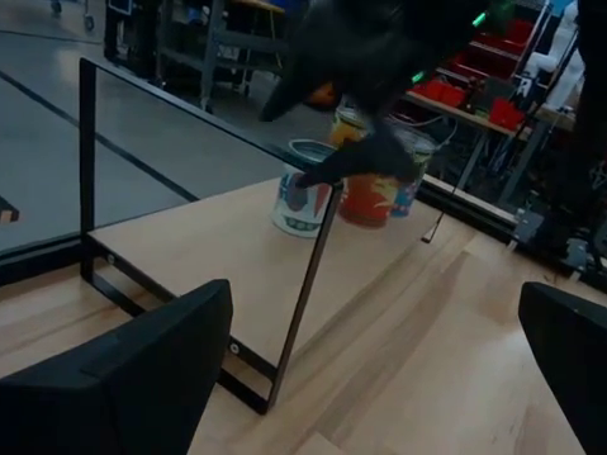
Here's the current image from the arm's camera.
Who is nearer to the camera, the surface at [596, 164] or the surface at [237, 275]?
=> Should be the surface at [237, 275].
Depth reading at the surface at [355, 352]?
=> Around 37.1 centimeters.
How far away from the viewer does the surface at [156, 294] sit?
=> About 32.6 centimeters.
From where this photo was taken, how far away is the surface at [203, 351]?
=> Around 9.2 centimeters.
The surface at [189, 337] — depth?
=> Close to 8.6 centimeters.
